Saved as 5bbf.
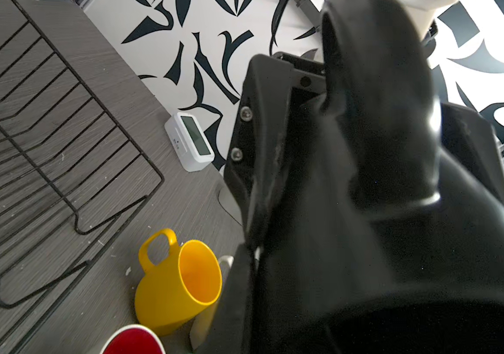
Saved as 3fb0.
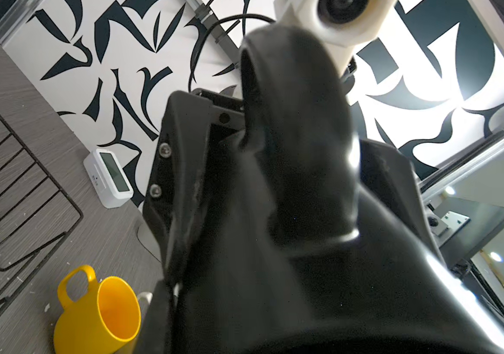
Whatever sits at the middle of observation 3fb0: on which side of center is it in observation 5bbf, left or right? right
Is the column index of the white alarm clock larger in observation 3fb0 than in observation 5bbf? no
